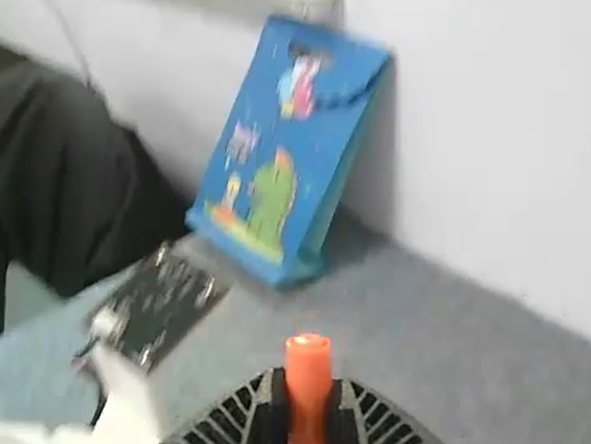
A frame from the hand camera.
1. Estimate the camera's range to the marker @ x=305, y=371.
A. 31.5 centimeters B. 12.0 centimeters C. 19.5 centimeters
B
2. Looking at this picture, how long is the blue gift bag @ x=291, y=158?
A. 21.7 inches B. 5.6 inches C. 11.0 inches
C
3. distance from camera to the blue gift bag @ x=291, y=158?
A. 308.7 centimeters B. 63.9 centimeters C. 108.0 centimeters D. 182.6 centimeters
B
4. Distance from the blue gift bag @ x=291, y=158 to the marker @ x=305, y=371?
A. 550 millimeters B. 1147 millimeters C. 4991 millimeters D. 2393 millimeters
A
